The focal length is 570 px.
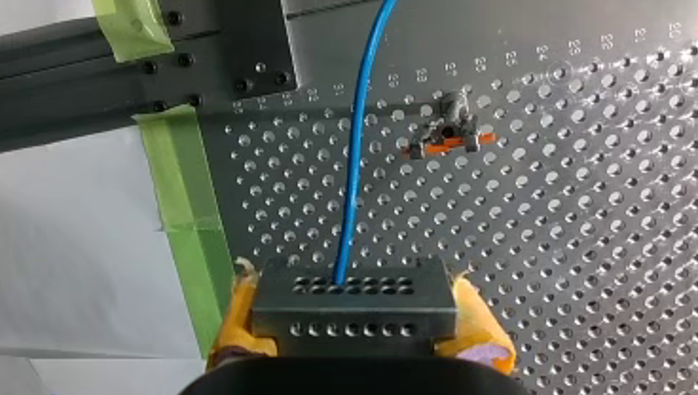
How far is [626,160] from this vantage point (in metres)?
0.392

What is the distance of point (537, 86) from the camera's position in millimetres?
391

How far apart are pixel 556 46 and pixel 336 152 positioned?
16.6 cm

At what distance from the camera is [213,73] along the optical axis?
43.1 cm

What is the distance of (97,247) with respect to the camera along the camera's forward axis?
0.493m

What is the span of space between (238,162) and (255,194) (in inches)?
1.11

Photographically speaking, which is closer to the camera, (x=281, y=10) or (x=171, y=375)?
(x=281, y=10)

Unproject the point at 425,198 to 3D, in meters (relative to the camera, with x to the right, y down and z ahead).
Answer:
(0.057, 0.001, 0.425)

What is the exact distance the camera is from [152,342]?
0.507 m

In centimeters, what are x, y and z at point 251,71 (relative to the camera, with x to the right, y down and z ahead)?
(-7.1, -9.2, 42.1)

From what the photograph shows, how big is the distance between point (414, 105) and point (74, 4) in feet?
0.865

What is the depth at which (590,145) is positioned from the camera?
0.394 meters

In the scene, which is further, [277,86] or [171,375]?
[171,375]

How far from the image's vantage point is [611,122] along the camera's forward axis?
0.388m

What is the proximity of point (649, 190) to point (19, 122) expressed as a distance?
49.0 cm

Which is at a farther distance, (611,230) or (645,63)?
(611,230)

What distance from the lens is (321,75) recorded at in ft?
1.366
